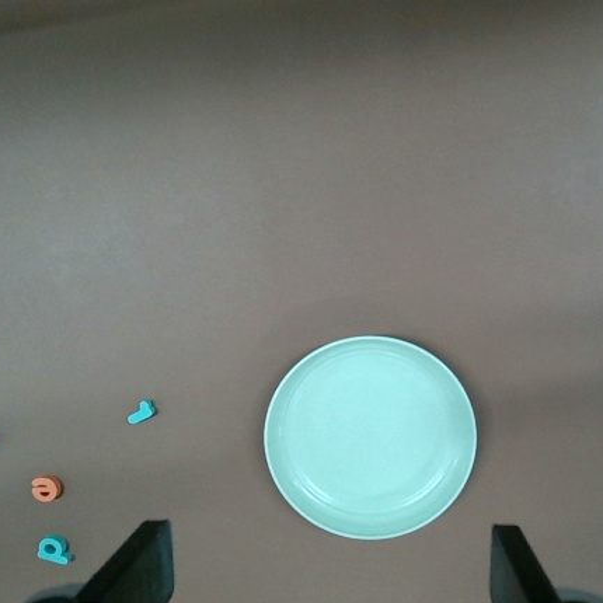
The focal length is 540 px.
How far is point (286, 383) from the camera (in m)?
0.502
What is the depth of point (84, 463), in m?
0.539
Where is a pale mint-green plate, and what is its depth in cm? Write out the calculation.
Pixel: (370, 435)
Edges: (297, 364), (444, 511)
Apparent size = √((444 - 297)² + (511 - 364)²) = 208 px
True size ≈ 19.8 cm
Distance from the camera = focal length · true size / apparent size = 540 · 19.8 / 208 = 51.4 cm
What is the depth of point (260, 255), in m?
0.506
